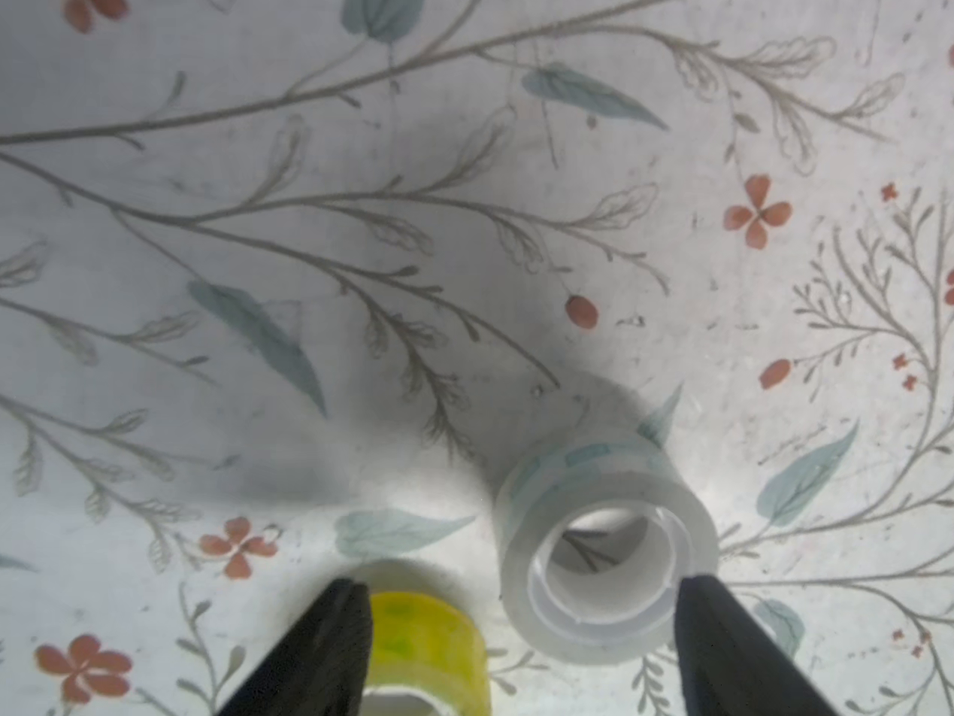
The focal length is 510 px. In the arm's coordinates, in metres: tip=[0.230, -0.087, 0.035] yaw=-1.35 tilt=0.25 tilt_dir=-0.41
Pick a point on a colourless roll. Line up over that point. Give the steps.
Colourless roll: pixel (589, 578)
Where the gripper would land: (511, 573)
Error right in the picture ≈ 0.021 m
Error up in the picture ≈ -0.016 m
Picture right, in the arm's axes = (cos(yaw), sin(yaw)) = (cos(-1.35), sin(-1.35)) = (0.219, -0.976)
Picture up, in the arm's axes = (-sin(yaw), cos(yaw)) = (0.976, 0.219)
Move = error right × picture right + error up × picture up = 0.021 × (0.219, -0.976) + (-0.016) × (0.976, 0.219) = (-0.011, -0.024) m
New position = tip + move = (0.230, -0.087) + (-0.011, -0.024) = (0.219, -0.111) m
Length of the move = √((-0.011)² + (-0.024)²) = 0.026 m
Lined up to begin with (within 0.02 m)? 0.026 ≥ 0.02, so no
